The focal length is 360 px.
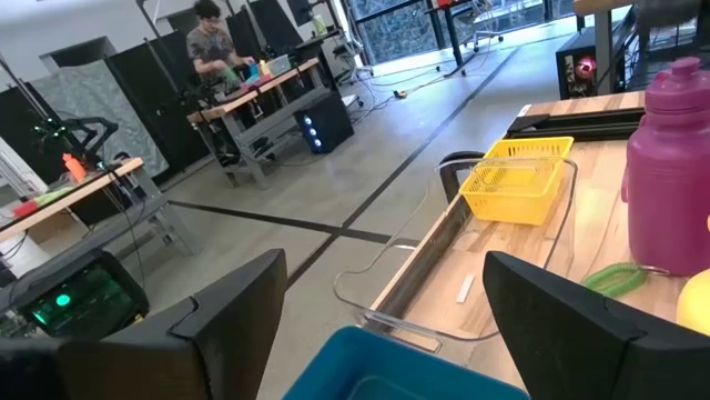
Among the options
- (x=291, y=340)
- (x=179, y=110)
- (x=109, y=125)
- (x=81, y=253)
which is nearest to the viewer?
(x=291, y=340)

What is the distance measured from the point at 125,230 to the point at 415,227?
79.24 inches

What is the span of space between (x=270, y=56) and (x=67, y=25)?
9.448 feet

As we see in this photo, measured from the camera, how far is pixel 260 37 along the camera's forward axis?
149.34 inches

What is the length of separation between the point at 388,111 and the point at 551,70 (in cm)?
170.8

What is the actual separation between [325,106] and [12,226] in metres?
2.606

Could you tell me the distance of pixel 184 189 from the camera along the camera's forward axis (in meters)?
4.758

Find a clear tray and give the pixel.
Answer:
(422, 300)

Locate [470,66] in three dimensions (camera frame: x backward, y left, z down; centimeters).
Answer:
(-451.6, -143.7, -173.1)

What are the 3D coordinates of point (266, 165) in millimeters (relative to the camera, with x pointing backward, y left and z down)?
(-4290, 1080, -456)

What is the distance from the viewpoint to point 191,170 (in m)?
5.519

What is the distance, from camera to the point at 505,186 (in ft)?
1.845

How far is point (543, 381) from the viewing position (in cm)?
7.9

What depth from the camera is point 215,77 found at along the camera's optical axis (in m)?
3.519

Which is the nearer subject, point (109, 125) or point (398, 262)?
point (398, 262)

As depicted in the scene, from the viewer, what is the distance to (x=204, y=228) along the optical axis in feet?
10.939

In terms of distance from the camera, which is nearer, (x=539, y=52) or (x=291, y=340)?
(x=291, y=340)

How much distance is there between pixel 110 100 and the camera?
15.985 feet
